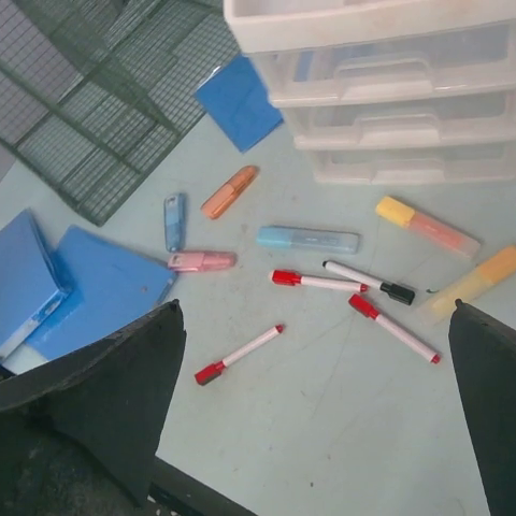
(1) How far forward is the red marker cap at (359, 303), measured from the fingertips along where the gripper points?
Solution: Close to 17.4 cm.
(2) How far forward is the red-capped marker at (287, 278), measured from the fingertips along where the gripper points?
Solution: Close to 21.7 cm.
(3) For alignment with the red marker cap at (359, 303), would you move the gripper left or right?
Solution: I'm going with right.
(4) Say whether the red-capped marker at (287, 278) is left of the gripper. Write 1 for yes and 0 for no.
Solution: 1
